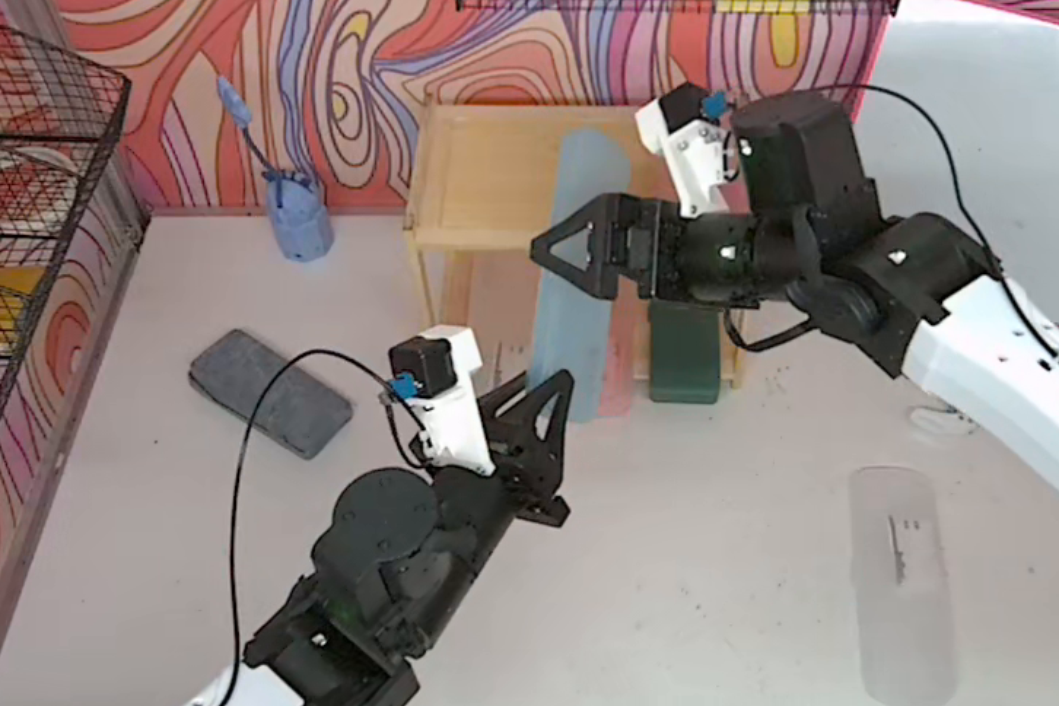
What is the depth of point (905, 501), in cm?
99.2
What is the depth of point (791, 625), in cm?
92.1
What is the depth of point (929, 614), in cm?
92.6
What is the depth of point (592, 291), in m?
0.674
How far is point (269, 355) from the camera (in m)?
1.072
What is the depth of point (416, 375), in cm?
62.8
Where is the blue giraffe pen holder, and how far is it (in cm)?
(302, 225), 114.7 cm
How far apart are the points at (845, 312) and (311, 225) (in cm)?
73.0
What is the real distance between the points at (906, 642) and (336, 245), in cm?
72.3
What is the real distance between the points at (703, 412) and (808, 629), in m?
0.234
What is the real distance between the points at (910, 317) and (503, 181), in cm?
48.9
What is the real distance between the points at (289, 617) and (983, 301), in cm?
42.7
